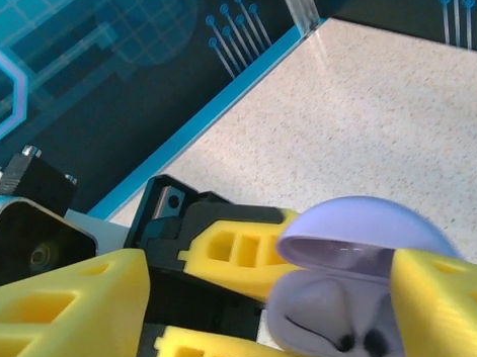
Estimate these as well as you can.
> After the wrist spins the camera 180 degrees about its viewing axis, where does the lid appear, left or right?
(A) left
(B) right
(A)
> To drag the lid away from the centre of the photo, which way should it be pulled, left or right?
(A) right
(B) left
(A)
